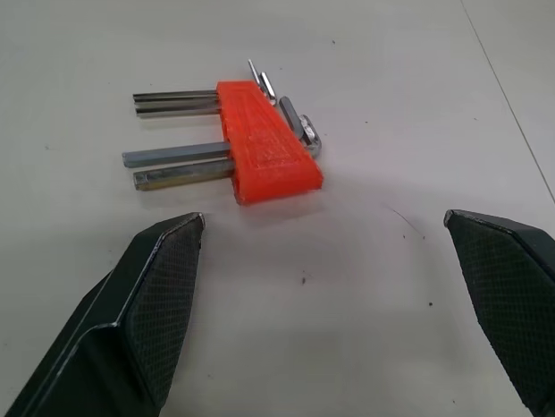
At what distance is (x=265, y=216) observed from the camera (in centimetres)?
11.0

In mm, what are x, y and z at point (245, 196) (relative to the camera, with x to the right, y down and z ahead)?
(-9, -4, 104)

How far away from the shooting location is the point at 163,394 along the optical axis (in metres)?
0.069

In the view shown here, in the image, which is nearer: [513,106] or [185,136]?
[185,136]

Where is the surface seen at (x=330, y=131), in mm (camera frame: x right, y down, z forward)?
(20, -28, 132)

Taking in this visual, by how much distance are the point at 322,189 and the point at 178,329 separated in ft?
0.214

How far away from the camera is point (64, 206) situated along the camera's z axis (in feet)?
0.319

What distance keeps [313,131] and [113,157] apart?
6.7 cm

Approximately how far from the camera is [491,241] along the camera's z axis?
3.15 inches

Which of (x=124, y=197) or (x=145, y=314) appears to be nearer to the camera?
(x=145, y=314)

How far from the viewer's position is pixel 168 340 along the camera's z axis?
7.2cm

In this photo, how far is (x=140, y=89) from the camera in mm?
119

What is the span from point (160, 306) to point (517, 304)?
0.072 meters

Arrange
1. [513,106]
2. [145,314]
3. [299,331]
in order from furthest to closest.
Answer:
[513,106]
[299,331]
[145,314]

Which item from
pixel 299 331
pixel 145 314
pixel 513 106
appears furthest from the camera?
pixel 513 106

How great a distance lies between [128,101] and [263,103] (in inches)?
1.77

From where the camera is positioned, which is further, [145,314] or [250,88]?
[250,88]

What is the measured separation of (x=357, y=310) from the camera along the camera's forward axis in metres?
0.103

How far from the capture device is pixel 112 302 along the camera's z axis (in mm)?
60

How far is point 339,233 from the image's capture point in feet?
0.372

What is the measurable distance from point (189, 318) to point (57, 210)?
0.156 ft

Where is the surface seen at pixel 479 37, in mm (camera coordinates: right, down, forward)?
(121, -102, 209)

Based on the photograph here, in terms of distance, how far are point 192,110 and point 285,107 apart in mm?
32
